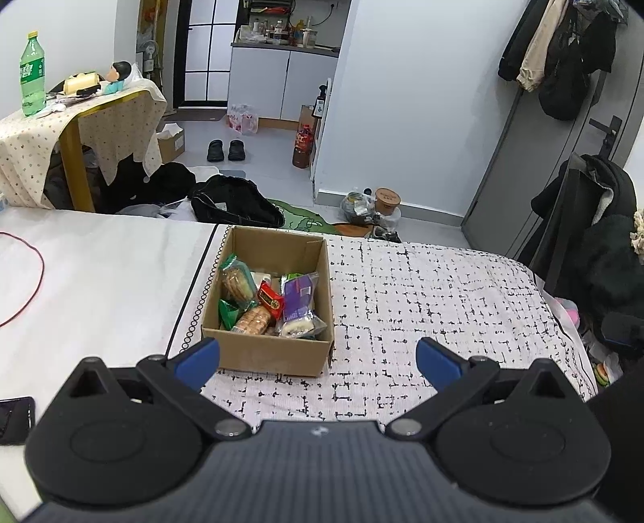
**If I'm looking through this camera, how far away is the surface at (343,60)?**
116.8 centimeters

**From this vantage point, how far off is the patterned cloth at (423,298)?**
54.6 centimeters

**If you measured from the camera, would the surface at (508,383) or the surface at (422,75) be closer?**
the surface at (508,383)

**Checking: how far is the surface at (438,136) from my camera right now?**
136.9 centimeters

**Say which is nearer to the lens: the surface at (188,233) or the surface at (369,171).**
the surface at (188,233)

